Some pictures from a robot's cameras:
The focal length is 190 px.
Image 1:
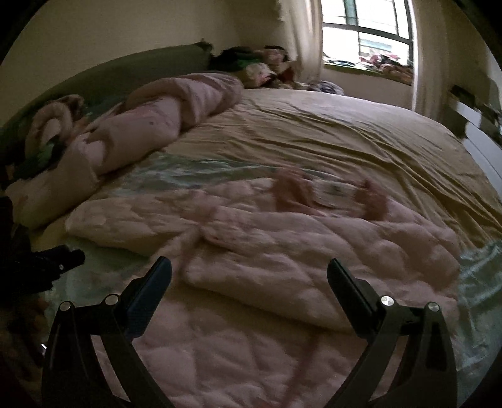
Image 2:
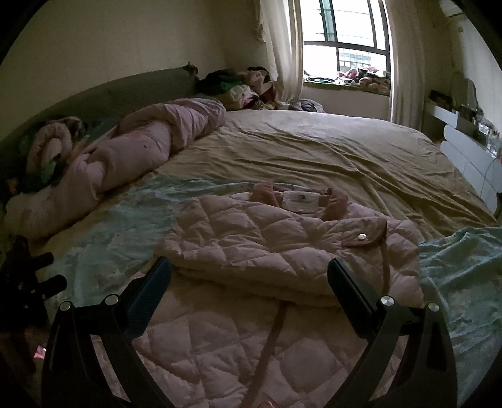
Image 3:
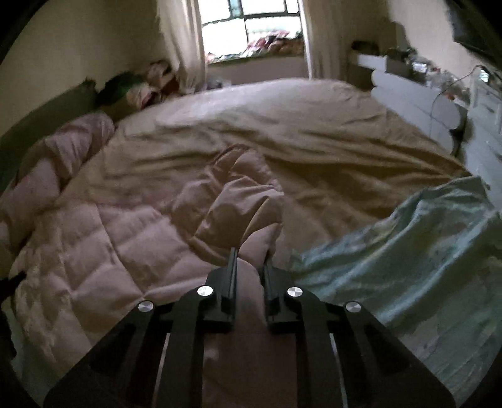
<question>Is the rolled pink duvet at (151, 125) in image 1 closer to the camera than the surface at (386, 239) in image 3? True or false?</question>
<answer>false</answer>
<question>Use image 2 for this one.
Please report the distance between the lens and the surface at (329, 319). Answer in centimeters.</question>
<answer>approx. 21.9 cm</answer>
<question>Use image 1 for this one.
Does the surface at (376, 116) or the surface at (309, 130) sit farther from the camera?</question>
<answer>the surface at (376, 116)</answer>
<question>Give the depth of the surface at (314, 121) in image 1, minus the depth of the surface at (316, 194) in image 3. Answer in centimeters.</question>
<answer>42.5 cm</answer>
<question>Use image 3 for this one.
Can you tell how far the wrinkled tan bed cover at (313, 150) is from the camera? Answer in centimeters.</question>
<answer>approx. 37.2 cm</answer>
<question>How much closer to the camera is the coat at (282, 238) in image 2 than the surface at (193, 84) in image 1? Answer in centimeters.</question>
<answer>41.9 cm</answer>
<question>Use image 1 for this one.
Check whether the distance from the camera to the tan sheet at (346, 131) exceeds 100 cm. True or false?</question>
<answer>false</answer>
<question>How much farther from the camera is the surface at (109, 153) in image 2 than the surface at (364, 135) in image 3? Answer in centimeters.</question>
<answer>20.1 cm</answer>
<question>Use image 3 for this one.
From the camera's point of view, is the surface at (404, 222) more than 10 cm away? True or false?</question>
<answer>true</answer>
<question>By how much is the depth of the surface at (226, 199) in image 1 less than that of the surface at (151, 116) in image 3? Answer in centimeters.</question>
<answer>65.2 cm</answer>
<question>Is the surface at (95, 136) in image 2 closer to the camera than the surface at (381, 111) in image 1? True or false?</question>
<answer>true</answer>
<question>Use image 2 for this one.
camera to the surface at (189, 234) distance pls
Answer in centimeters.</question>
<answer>approx. 35.5 cm</answer>
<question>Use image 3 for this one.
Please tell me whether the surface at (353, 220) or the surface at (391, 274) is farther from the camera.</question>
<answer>the surface at (353, 220)</answer>
